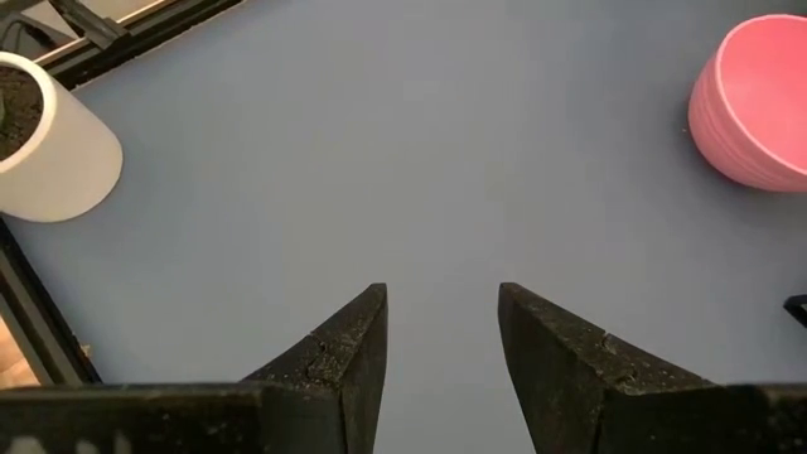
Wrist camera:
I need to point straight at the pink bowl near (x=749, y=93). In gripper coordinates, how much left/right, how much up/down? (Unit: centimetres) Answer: 30.8 cm to the right, 4.6 cm up
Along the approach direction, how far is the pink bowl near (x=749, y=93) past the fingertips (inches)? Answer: 11.9 in
